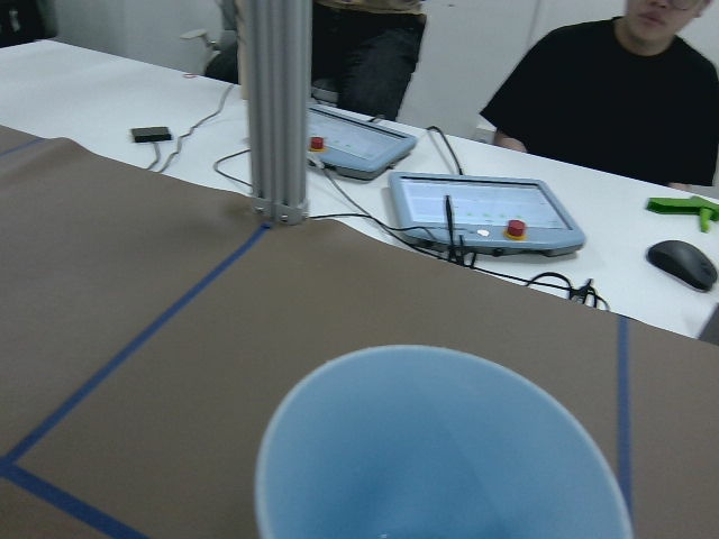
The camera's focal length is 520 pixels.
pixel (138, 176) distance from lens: 68.1 centimetres
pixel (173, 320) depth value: 47.1 centimetres
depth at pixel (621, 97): 123.2 centimetres
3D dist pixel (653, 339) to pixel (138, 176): 63.6 centimetres
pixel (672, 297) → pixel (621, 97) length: 66.8 centimetres
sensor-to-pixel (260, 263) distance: 55.4 centimetres
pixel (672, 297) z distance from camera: 76.5 centimetres
